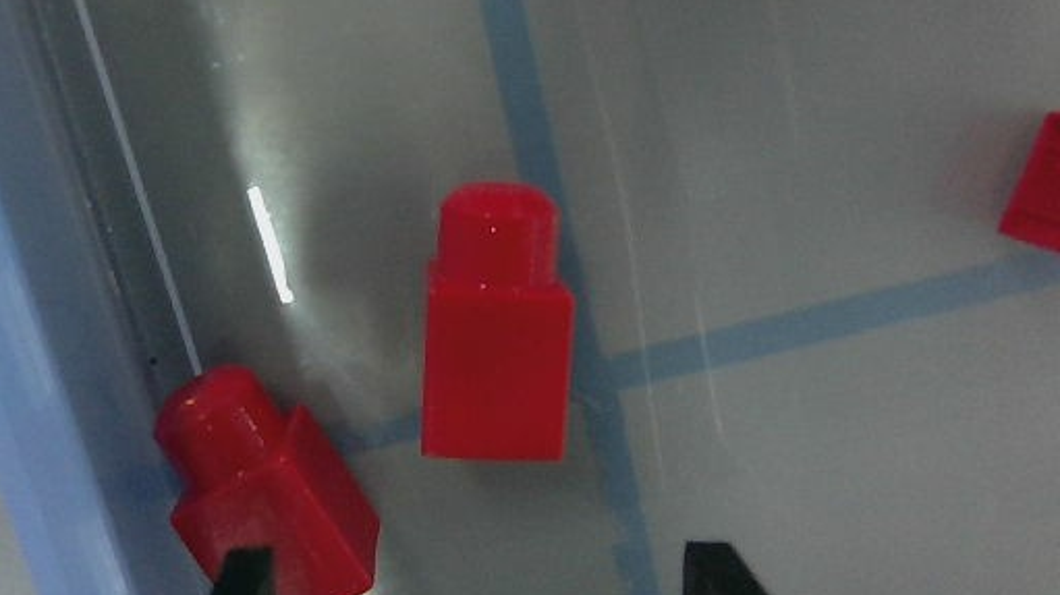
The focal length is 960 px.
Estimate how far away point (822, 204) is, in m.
0.236
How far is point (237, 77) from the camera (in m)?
0.228
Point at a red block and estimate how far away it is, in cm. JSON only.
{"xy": [268, 484], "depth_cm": 21.3}
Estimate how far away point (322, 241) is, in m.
0.236
